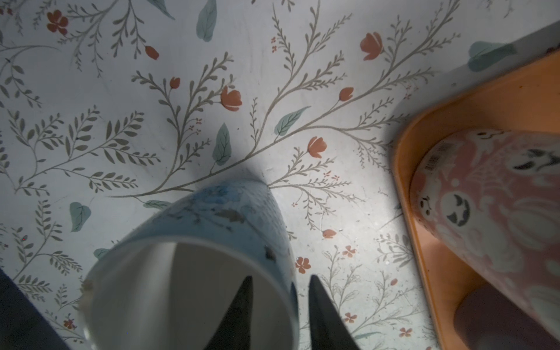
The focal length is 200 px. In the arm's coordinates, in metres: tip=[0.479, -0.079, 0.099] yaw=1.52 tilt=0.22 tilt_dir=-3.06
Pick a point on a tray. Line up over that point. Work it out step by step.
Tray: at (506, 111)
Spot straight below the gripper: (282, 212)
Offset right in the picture ≈ 0.160 m
Offset up in the picture ≈ 0.078 m
Picture right, in the arm's axes = (cos(yaw), sin(yaw)) = (cos(1.52), sin(1.52)) = (0.051, 0.999)
Picture up, in the arm's axes = (-sin(yaw), cos(yaw)) = (-0.999, 0.051)
Move = offset right × picture right + offset up × picture up = 0.160 × (0.051, 0.999) + 0.078 × (-0.999, 0.051) = (-0.070, 0.164) m
New position = tip + move = (0.479, -0.079) + (-0.070, 0.164) = (0.409, 0.085) m
Distance to move = √((-0.070)² + 0.164²) = 0.178 m
Lined up already (within 0.02 m)? 0.178 ≥ 0.02, so no
